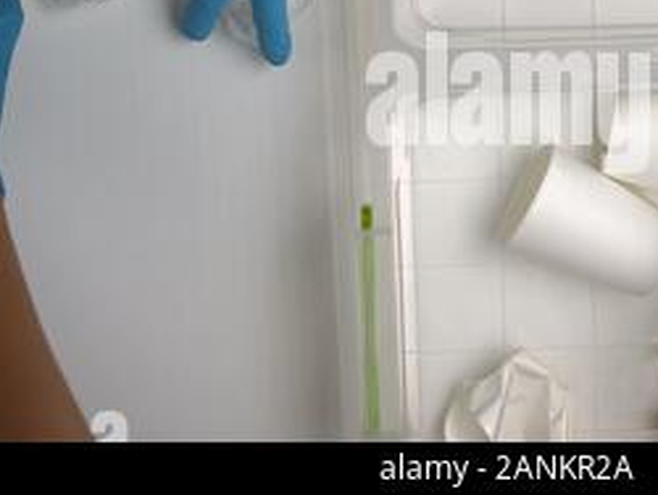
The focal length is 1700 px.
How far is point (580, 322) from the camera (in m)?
1.21
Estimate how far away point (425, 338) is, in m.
1.21
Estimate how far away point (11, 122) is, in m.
1.20
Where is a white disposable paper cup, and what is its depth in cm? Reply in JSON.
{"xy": [588, 225], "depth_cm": 115.0}
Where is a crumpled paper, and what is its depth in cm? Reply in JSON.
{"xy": [511, 406], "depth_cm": 117.0}
